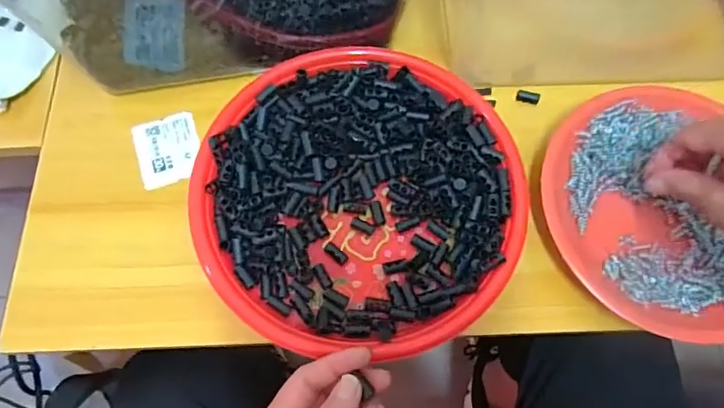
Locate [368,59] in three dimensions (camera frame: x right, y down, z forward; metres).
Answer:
(0.006, -0.118, 0.407)

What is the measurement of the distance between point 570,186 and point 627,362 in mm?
160

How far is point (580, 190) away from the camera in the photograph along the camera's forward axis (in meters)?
0.387

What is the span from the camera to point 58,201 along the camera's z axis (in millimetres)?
395

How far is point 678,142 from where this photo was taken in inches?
12.98

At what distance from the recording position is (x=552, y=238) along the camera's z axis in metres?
0.359

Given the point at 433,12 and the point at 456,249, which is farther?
the point at 433,12

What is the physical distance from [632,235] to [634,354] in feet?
0.359

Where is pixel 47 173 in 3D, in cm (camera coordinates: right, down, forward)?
(-24.9, -2.4, 39.5)

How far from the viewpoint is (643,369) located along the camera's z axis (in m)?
0.410

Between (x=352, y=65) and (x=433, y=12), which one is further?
(x=433, y=12)

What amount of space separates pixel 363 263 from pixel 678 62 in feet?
1.089

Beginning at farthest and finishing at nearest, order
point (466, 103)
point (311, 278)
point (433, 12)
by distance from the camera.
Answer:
point (433, 12) → point (466, 103) → point (311, 278)

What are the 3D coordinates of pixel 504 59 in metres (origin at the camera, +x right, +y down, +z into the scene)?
(0.123, -0.125, 0.430)

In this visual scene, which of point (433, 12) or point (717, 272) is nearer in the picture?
point (717, 272)

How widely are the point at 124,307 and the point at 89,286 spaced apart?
3.1 centimetres

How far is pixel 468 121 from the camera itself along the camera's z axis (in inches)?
15.29

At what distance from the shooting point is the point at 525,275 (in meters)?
0.391

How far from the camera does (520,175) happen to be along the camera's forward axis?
37.1cm

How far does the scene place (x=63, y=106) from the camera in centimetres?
41.7

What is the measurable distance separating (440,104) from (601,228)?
0.157 metres

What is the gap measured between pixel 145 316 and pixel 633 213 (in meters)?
0.396

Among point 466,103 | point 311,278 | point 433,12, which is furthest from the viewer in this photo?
point 433,12
